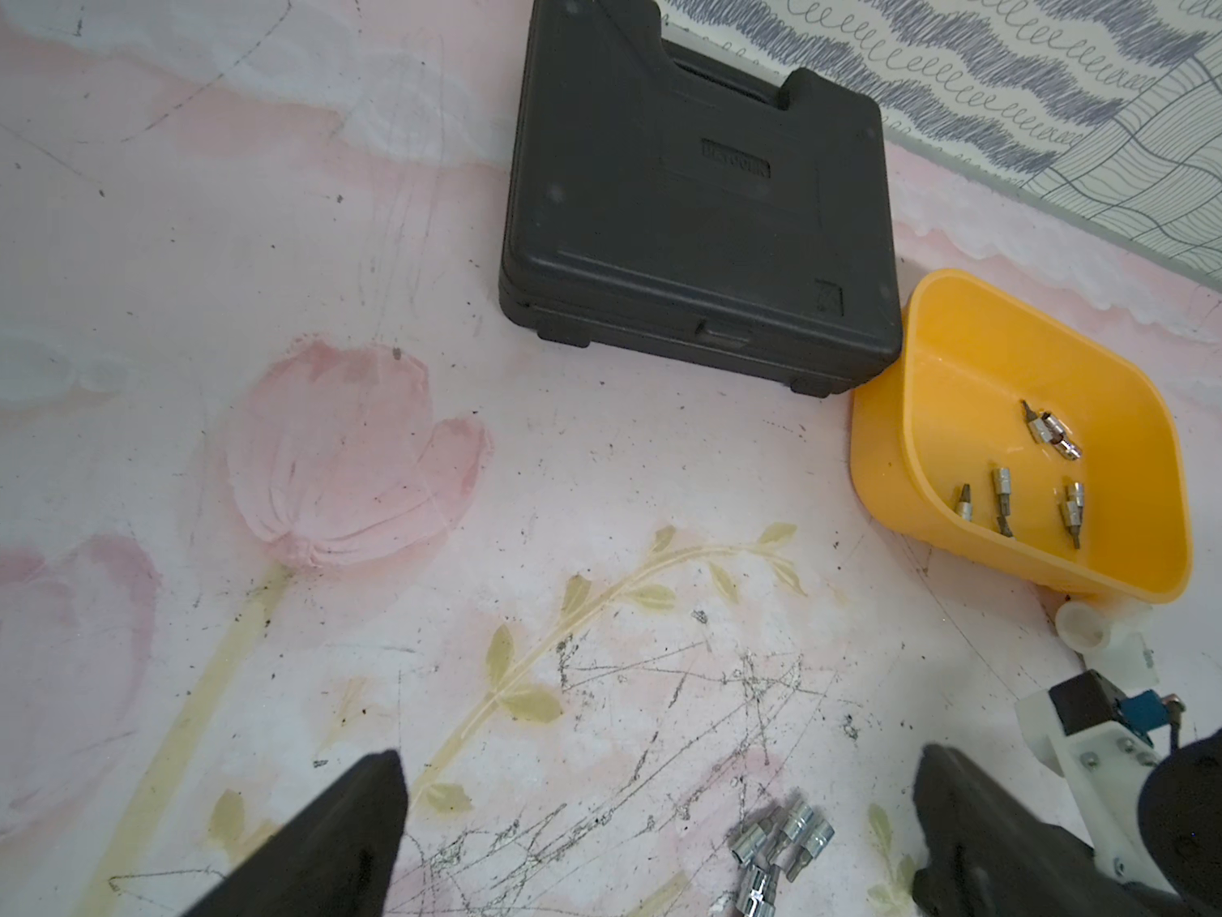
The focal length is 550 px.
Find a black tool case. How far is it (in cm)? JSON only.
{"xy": [699, 228], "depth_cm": 28.4}
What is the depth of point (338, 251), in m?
0.280
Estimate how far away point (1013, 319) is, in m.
0.371
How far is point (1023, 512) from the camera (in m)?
0.406
